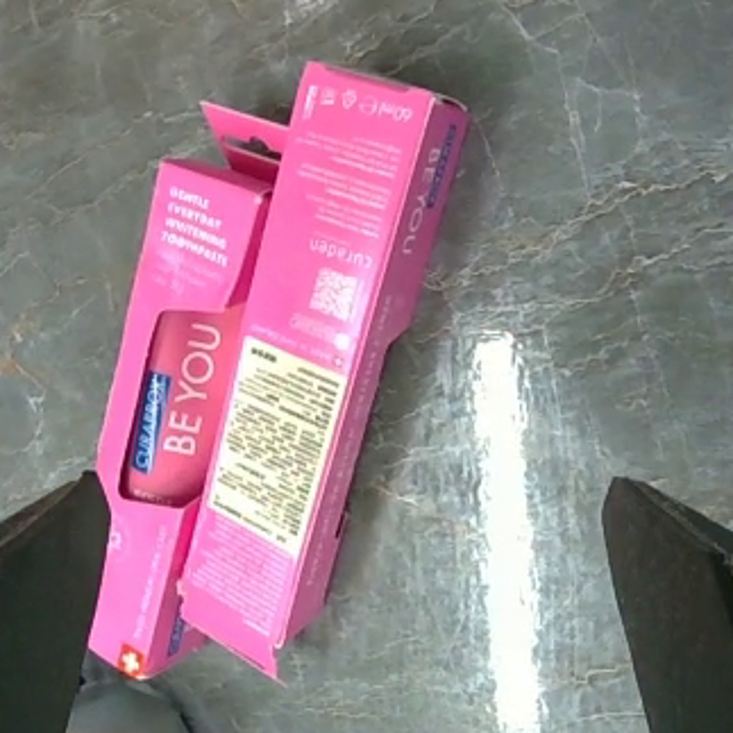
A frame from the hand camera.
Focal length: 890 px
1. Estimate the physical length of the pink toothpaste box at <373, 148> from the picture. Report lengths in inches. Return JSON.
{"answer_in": 6.5}
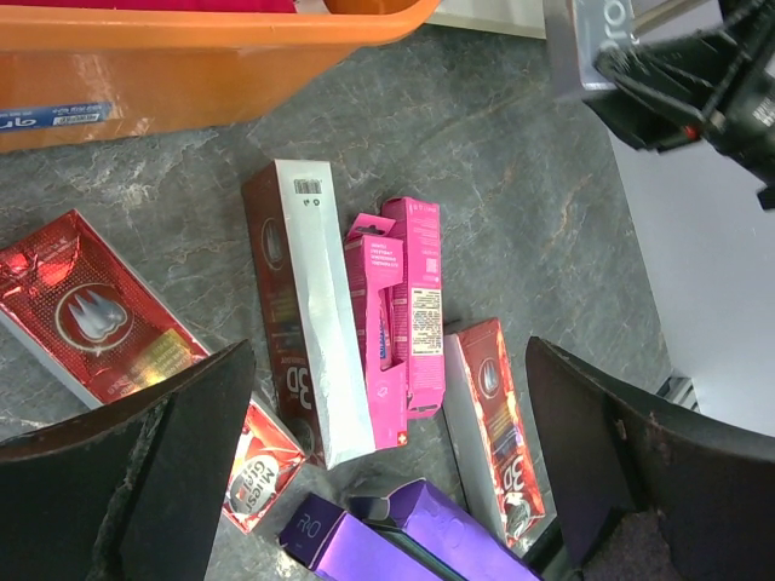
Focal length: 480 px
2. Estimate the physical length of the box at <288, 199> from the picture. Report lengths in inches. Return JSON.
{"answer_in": 7.5}
